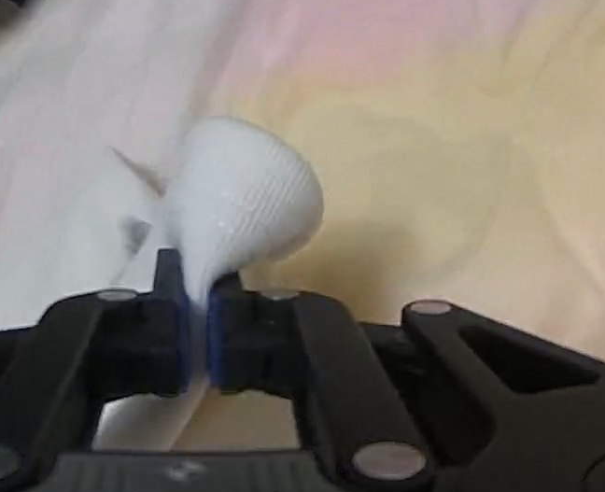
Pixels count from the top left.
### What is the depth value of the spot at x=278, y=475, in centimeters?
Approximately 6.3 cm.

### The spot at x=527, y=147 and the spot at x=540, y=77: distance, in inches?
Approximately 1.3 in.

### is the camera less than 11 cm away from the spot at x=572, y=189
No.

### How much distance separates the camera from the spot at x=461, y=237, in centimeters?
Approximately 22.8 cm.

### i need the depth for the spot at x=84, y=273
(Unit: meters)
Approximately 0.307 m.

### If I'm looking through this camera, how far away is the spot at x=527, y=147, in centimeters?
Approximately 23.6 cm.

